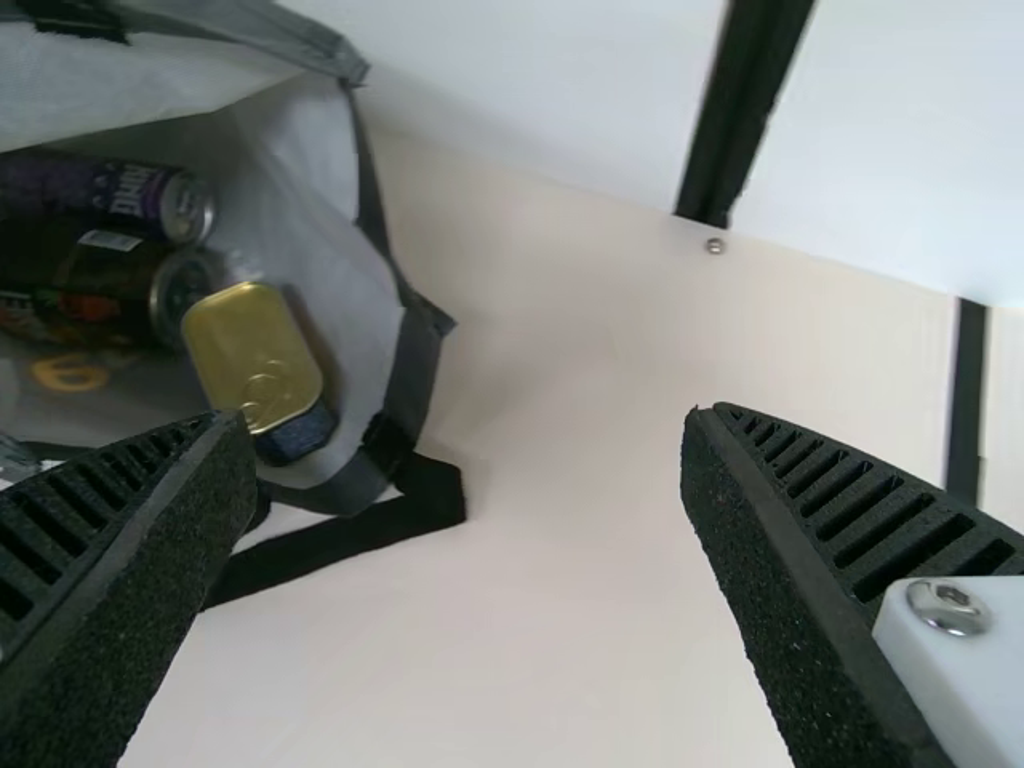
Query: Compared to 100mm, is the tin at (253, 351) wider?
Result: No.
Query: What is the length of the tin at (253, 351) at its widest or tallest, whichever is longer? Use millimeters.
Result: 108mm.
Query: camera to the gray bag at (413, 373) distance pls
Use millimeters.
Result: 326mm.
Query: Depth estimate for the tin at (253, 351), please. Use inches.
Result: 13.5in.
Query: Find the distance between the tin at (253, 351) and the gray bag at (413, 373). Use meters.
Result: 0.093m.
